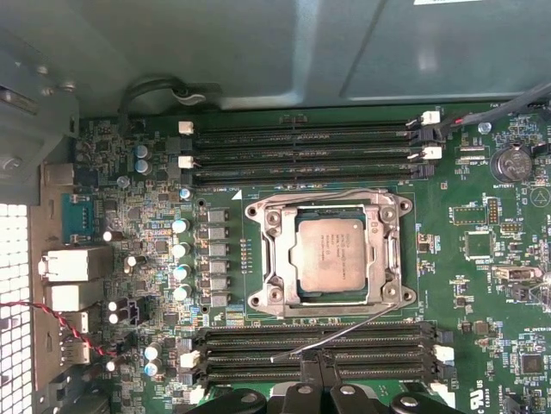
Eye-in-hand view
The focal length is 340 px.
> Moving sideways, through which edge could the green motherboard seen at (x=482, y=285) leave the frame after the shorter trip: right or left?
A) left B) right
B
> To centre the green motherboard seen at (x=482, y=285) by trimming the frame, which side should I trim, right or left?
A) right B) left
B
